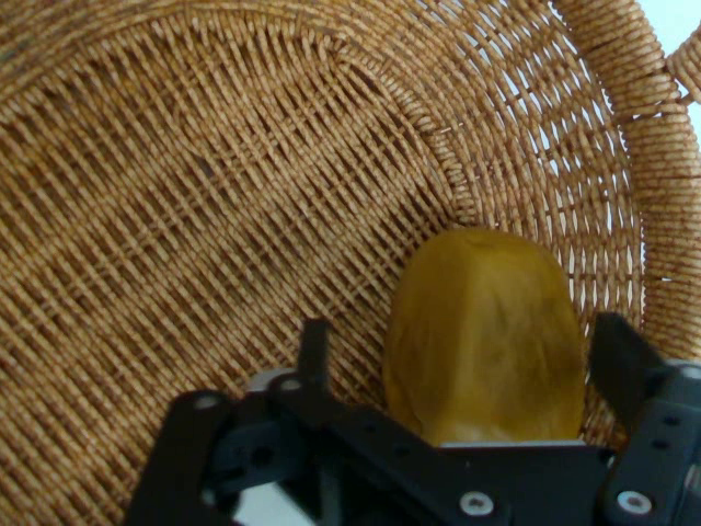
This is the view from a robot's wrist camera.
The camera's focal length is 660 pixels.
which is nearer, point (204, 423) or the basket wall at (613, 144)
Answer in JSON.
Answer:
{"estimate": "point (204, 423)"}
which is nearer, point (450, 381) or point (36, 143)
Answer in JSON.
Answer:
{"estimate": "point (450, 381)"}
which is nearer, point (177, 276) or point (493, 495)
Answer in JSON.
Answer:
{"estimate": "point (493, 495)"}
How far from the camera would you say point (564, 83) is in cm? Answer in JSON.
Answer:
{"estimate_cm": 23}
